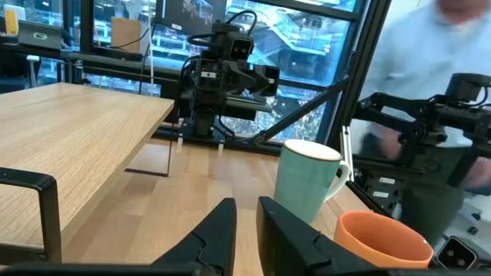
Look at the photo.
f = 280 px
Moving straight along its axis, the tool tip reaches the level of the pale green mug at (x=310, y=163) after eleven inches.
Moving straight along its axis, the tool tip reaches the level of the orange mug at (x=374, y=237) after seven inches.
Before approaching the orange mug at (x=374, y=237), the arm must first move six inches right and five inches down.
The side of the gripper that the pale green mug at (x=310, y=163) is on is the right.
